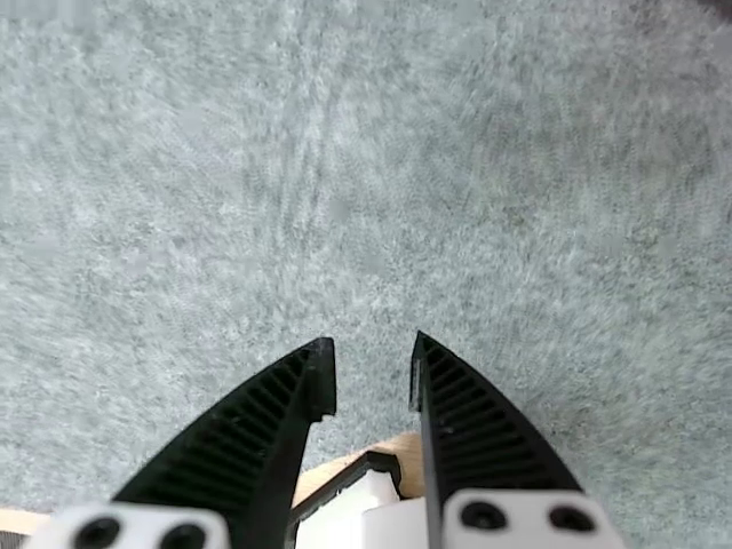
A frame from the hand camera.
Q1. What is the distance between the camera and the spot at [474, 422]?
(A) 4 inches (B) 8 inches
A1. A

Q2. What's the distance to the spot at [264, 484] from the camera position?
(A) 2 inches (B) 3 inches (C) 1 inch
A2. B

Q3. Find the distance between the spot at [176, 229] and the camera.
(A) 26 inches (B) 4 inches (C) 7 inches (D) 14 inches
A3. C

Q4. How far does the spot at [379, 430] lie from the point of view of this shot?
(A) 15 inches (B) 9 inches
A4. B

Q5. Of the spot at [685, 527] and the spot at [219, 353], which lies nearer to the camera?
(A) the spot at [685, 527] (B) the spot at [219, 353]
A5. B

Q6. Tell me the distance between the camera and the spot at [571, 453].
(A) 9 inches (B) 4 inches
A6. A

Q7. How far apart are the spot at [379, 430] and the spot at [264, 484] in real space, point to point?
(A) 11 inches (B) 6 inches
A7. B

